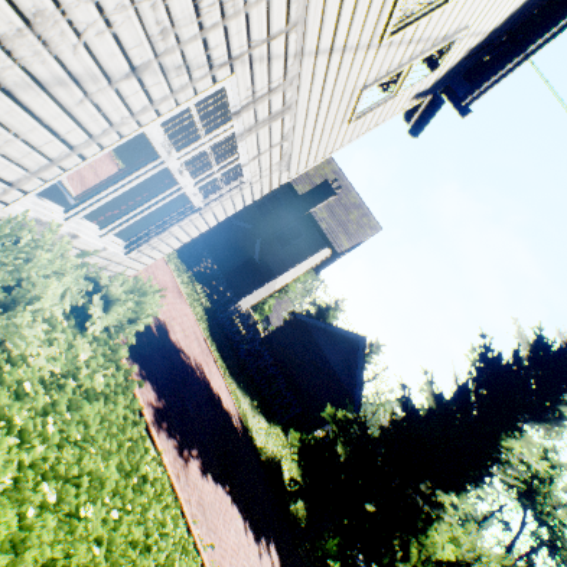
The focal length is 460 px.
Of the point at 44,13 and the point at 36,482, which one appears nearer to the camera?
the point at 44,13

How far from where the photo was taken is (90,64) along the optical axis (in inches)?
95.3

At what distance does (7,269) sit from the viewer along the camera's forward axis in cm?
301

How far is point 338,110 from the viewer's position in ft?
18.7

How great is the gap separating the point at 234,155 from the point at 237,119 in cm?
186

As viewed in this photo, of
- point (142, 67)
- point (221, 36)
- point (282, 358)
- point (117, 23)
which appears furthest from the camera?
point (282, 358)

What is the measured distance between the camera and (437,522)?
706 inches

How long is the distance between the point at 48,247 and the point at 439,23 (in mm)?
4702

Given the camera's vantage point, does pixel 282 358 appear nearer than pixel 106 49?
No

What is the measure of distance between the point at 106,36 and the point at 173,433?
7916 mm

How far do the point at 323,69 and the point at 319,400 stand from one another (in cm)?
2200

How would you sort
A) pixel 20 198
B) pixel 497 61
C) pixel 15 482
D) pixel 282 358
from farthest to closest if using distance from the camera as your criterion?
pixel 282 358 > pixel 497 61 > pixel 20 198 > pixel 15 482

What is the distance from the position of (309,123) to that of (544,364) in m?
17.1

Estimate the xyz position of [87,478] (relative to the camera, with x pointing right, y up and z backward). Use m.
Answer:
(-1.67, -1.61, -4.03)

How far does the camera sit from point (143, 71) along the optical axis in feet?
9.05

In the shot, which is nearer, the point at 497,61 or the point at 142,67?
the point at 142,67

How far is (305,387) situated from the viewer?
81.6ft

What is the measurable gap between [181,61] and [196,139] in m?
5.80

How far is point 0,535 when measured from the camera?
2842 millimetres

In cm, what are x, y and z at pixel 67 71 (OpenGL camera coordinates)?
(-123, 120, -237)

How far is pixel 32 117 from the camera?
256cm

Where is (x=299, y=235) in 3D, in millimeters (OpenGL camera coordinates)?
(805, 2796, -25842)

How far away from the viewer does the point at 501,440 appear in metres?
17.4
